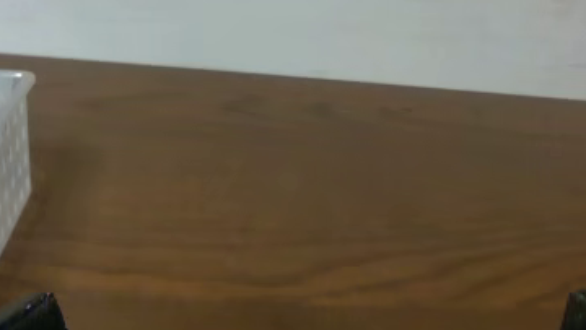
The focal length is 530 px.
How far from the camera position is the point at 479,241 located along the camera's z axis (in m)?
0.402

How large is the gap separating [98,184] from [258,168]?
12.8cm

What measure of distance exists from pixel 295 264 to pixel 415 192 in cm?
14.2

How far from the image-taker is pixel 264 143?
0.489m

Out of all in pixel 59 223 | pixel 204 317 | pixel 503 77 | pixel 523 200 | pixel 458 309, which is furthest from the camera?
pixel 503 77

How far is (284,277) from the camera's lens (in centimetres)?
34.8

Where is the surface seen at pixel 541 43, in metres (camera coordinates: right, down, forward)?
(0.297, -0.146, 0.619)

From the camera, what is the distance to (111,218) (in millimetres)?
378

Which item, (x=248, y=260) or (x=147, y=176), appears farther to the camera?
(x=147, y=176)

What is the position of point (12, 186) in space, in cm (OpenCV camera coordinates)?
(-18.1, 1.3, 34.3)

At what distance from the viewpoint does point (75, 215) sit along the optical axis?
0.377 meters

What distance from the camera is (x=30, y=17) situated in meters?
0.566

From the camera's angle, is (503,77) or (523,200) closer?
(523,200)

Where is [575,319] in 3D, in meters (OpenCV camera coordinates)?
(0.049, 0.027, 0.091)

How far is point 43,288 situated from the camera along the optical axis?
0.319 meters

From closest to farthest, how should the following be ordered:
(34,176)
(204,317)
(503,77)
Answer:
(204,317) < (34,176) < (503,77)

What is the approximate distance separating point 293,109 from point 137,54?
0.640 feet

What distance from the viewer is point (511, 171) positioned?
495 millimetres

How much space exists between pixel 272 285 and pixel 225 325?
0.044m

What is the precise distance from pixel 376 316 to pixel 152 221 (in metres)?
0.168

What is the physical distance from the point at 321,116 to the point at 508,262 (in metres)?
0.239

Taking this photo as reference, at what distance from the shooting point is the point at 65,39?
583mm

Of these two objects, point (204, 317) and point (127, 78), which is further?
point (127, 78)
